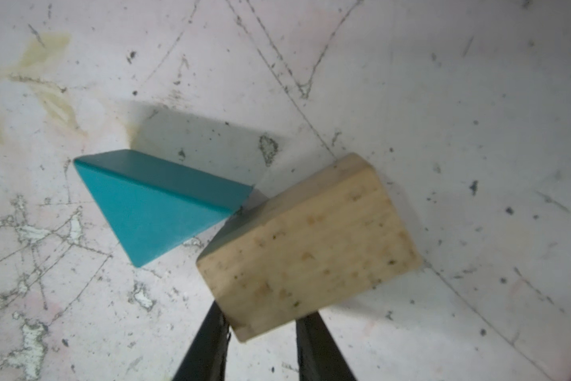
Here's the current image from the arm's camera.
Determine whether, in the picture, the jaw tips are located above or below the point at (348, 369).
Above.
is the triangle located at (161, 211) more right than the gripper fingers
No.
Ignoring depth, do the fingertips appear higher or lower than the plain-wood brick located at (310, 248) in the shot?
Lower.
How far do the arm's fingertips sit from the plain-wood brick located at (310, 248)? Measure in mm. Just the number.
36
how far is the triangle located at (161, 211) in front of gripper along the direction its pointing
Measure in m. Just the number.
0.005
